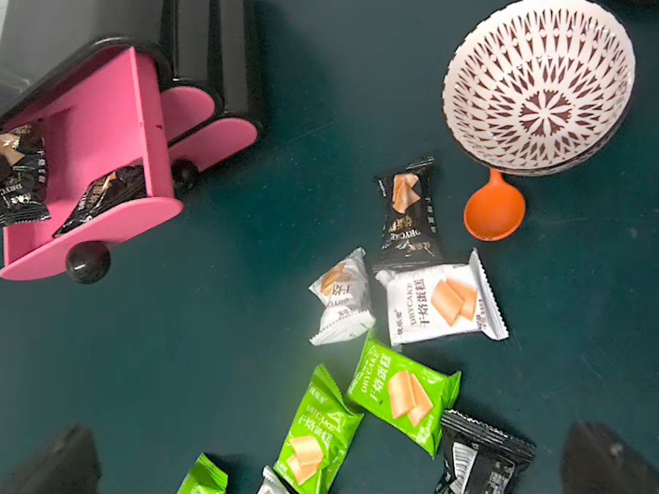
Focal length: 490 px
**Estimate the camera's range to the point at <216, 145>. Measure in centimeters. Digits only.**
48.0

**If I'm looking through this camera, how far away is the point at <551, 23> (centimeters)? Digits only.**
32.5

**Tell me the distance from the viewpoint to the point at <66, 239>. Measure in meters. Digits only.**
0.395

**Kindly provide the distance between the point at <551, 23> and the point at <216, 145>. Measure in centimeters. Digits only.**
30.8

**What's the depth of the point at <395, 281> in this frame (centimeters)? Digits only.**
37.9

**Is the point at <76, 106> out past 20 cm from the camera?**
Yep.

